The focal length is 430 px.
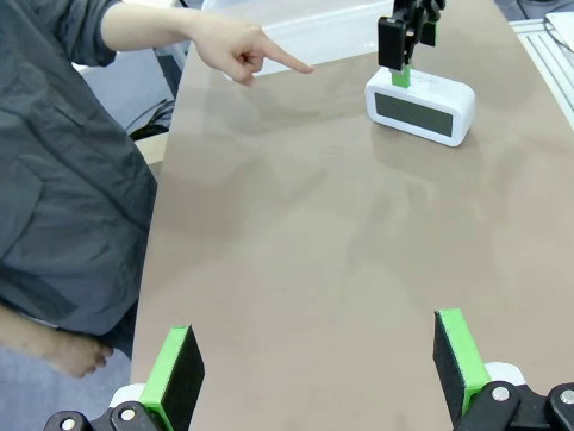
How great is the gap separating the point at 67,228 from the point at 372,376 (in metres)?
0.42

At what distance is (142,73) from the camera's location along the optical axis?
2.56m

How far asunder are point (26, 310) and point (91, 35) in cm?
40.8

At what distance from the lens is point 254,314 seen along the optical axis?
1.575ft

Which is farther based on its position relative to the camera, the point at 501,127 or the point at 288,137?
the point at 288,137

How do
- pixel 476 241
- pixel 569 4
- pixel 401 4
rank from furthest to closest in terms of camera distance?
pixel 569 4
pixel 476 241
pixel 401 4

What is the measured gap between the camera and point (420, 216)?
0.49 metres

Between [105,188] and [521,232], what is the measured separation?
55.0cm

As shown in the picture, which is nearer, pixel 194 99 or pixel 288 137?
pixel 288 137

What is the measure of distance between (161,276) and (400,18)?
42.2 centimetres

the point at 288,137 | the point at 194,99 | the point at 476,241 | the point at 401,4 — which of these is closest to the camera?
the point at 401,4

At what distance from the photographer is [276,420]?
0.41m

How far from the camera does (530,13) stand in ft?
6.32

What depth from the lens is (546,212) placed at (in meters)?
0.44

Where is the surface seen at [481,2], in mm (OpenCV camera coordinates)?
(354, -392, 674)

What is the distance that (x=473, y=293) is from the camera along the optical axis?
0.42 metres

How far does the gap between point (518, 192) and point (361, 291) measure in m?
0.22

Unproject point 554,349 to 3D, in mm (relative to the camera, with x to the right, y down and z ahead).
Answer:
(267, 137, 364)

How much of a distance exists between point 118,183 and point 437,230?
1.473 ft

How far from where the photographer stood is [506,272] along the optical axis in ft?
1.39

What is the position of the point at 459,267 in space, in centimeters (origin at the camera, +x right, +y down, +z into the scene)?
(18.6, 5.7, 44.2)

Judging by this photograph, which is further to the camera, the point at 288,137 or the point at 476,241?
the point at 288,137

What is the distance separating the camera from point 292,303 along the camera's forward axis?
1.560 ft
